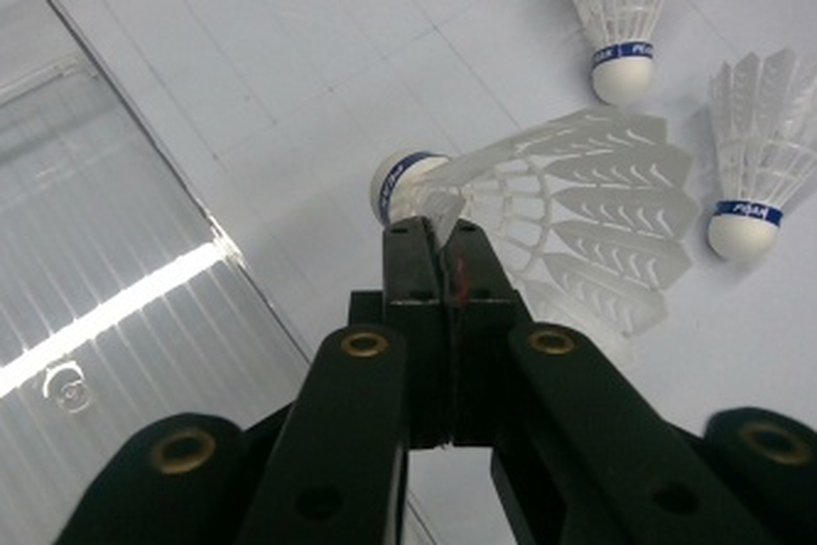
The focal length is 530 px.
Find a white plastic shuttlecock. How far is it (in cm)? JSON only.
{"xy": [791, 101], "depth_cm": 20.5}
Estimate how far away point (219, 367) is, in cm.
20.9
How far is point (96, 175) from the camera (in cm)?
22.0
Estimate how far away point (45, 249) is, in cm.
21.2
